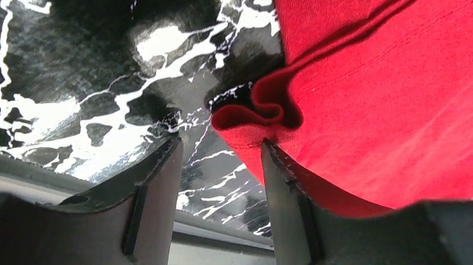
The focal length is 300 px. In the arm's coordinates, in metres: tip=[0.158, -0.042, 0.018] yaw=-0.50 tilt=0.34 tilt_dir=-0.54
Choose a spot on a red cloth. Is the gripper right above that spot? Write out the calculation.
Red cloth: pixel (368, 104)
Going straight down, the gripper lands at: (219, 141)
Error right in the image ≈ 0.093 m
Error up in the image ≈ -0.007 m, after correcting for the viewing angle (in raw pixels, the point is above the landing spot)
Image right, in the arm's axes = (cos(yaw), sin(yaw)) = (cos(-0.50), sin(-0.50)) = (0.878, -0.479)
Image up, in the arm's axes = (-sin(yaw), cos(yaw)) = (0.479, 0.878)
Move = error right * image right + error up * image up = 0.093 * (0.878, -0.479) + (-0.007) * (0.479, 0.878) = (0.078, -0.051) m
Target = tip + move = (0.158, -0.042) + (0.078, -0.051) = (0.236, -0.093) m
Distance to move = sqrt(0.078^2 + (-0.051)^2) = 0.093 m
Lined up (within 0.02 m)? 0.093 >= 0.02, so no
